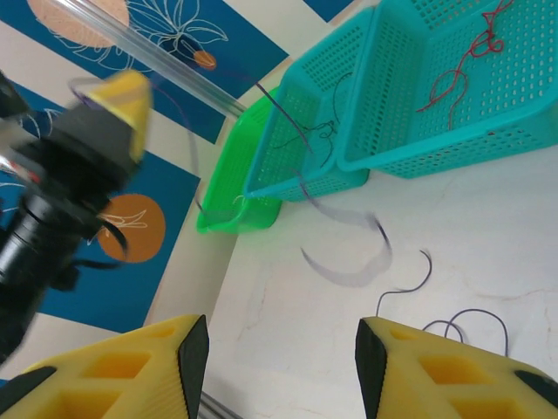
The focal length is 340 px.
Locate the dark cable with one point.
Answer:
(336, 209)

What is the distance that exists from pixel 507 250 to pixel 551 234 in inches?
1.54

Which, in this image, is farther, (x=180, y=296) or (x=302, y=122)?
(x=180, y=296)

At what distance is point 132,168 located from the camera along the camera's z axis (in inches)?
10.25

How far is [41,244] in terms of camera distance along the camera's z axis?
267mm

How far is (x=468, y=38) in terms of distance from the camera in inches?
20.08

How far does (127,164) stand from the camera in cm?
25.3

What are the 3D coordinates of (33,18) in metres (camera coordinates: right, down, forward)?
(-0.527, -0.412, 0.734)

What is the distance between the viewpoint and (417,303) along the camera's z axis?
1.315 feet

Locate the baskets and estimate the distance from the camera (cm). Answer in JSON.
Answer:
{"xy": [453, 96], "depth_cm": 48.6}

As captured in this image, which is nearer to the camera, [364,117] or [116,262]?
[364,117]

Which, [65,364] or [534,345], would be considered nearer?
[65,364]

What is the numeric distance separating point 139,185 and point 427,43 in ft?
2.19

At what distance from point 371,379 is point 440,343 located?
0.060 ft

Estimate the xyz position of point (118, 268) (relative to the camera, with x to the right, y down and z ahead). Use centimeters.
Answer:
(-35.3, 13.1, 75.7)

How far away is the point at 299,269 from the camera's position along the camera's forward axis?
24.11 inches

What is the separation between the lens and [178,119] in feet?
2.94

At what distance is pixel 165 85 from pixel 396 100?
2.021 ft

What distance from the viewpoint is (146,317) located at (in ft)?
2.54
